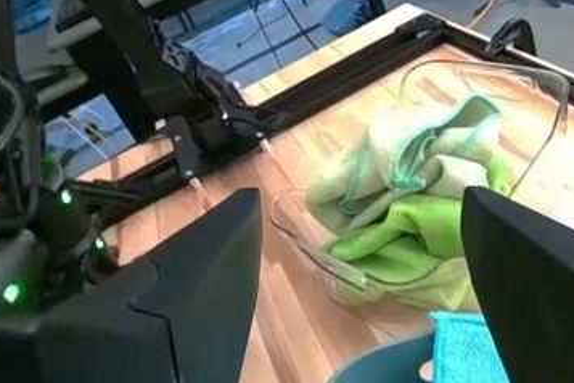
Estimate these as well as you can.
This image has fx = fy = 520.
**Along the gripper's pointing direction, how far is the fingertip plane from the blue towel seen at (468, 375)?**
0.112 m more.

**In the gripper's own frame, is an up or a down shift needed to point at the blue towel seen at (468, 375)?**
It's down.

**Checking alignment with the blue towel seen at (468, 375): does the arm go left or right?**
Pretty sure it's right.

